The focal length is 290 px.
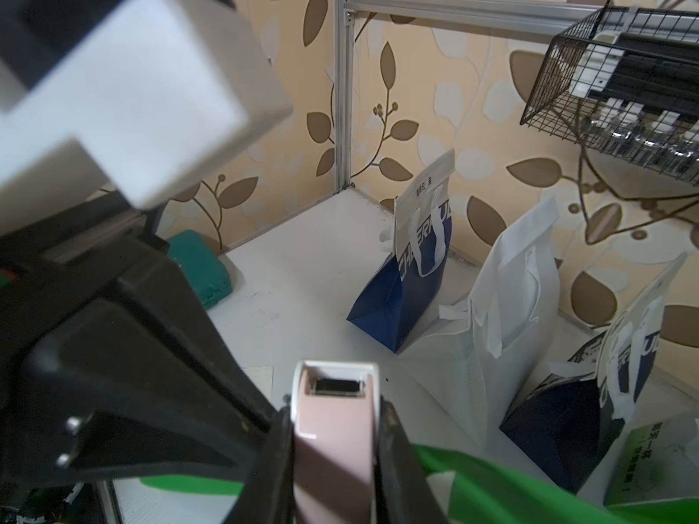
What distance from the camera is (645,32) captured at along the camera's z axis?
0.37 m

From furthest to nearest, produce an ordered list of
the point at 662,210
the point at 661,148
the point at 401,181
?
the point at 401,181 → the point at 662,210 → the point at 661,148

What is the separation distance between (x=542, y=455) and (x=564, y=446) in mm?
33

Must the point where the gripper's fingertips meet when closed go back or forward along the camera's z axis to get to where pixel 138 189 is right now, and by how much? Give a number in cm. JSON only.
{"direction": "back", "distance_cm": 4.4}

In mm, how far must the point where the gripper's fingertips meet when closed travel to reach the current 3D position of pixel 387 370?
429

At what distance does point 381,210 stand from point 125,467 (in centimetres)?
76.3

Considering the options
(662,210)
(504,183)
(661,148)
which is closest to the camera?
(661,148)

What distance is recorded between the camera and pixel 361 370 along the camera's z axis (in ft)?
0.30

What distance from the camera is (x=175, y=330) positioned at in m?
0.10

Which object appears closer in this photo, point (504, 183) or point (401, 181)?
point (504, 183)

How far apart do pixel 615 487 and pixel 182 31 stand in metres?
0.59

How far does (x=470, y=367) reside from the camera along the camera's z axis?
0.37 metres

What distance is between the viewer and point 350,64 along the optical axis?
2.332 feet

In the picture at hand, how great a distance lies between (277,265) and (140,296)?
1.875 ft

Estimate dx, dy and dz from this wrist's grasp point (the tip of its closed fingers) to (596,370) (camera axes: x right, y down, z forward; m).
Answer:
(0.238, 0.046, 0.201)

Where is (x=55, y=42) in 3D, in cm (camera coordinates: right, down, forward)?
(-5.0, -3.4, 4.5)

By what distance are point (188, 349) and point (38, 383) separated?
1.53 inches

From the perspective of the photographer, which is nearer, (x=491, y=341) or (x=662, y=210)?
(x=491, y=341)

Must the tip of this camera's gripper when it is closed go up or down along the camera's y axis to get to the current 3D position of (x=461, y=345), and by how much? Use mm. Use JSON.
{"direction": "down", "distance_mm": 43}

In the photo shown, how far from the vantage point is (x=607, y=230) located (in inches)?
19.77

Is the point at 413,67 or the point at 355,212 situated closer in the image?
the point at 413,67

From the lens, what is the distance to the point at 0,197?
0.181ft

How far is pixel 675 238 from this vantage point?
45.2 cm

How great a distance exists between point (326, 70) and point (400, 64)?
196 millimetres

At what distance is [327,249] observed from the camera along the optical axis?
0.70m

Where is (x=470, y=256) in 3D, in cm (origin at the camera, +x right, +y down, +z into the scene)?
(27.9, -1.3, 70.5)

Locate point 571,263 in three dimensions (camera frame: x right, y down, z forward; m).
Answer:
(0.399, 0.002, 0.562)
